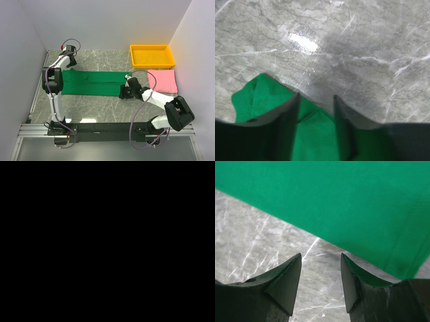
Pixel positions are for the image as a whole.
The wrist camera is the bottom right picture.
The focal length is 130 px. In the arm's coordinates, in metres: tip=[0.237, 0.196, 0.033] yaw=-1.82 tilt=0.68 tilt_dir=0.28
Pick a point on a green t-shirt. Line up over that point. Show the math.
Green t-shirt: pixel (349, 201)
Going straight down, the gripper lands at: (328, 250)
Error right in the picture ≈ 0.026 m
Error up in the picture ≈ 0.060 m
Picture right, in the arm's axes = (cos(yaw), sin(yaw)) = (cos(-1.82), sin(-1.82)) = (-0.247, -0.969)
Picture up, in the arm's axes = (-sin(yaw), cos(yaw)) = (0.969, -0.247)
Move = error right × picture right + error up × picture up = 0.026 × (-0.247, -0.969) + 0.060 × (0.969, -0.247) = (0.052, -0.040) m
New position = tip + move = (0.237, 0.196) + (0.052, -0.040) = (0.289, 0.156) m
Length of the move = √(0.052² + (-0.040)²) = 0.066 m
Lined up to begin with (within 0.02 m)? 0.066 ≥ 0.02, so no
